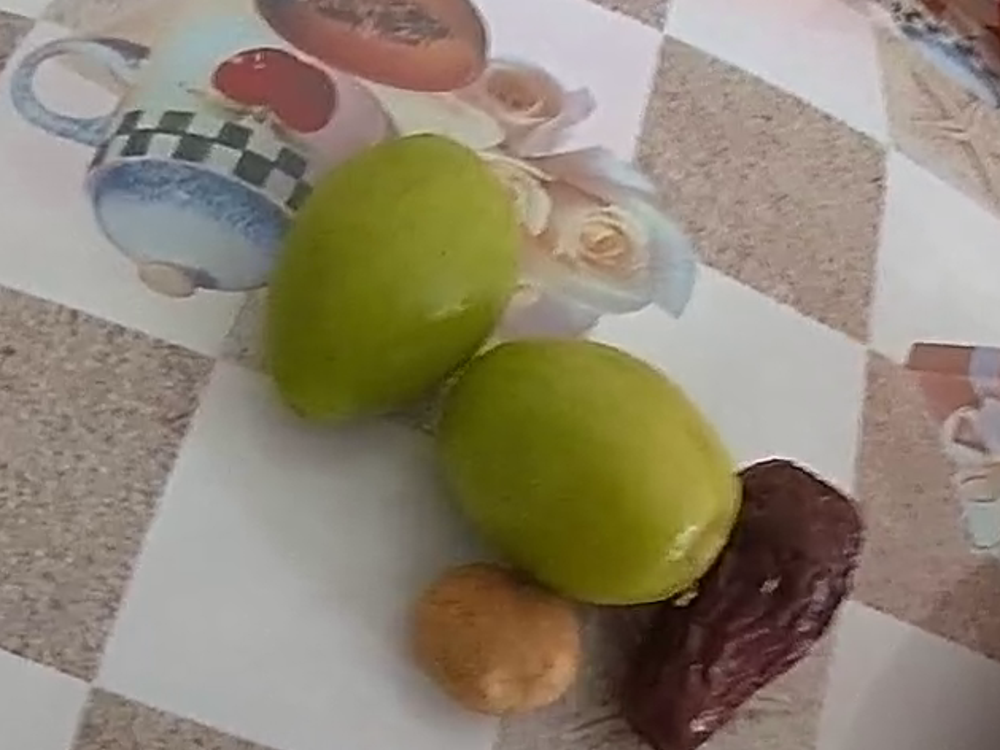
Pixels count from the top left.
Suppose a bug flipped the camera feed horizontally. Would the wrinkly dark brown date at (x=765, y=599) then show up to the left or right of the green fruit at (x=581, y=463)?
=> Left
If paint floods the photo upward from the bottom, does the green fruit at (x=581, y=463) stay clear of it longer than the small brown fruit at (x=492, y=636)?
=> Yes
On which side should I place a label so it stays clear of the wrinkly dark brown date, right or left?
=> Left
In a NumPy image array indexed as img[row, col] with row 0 at the top, is the row index of the green fruit at (x=581, y=463) larger than that of the wrinkly dark brown date?
=> No
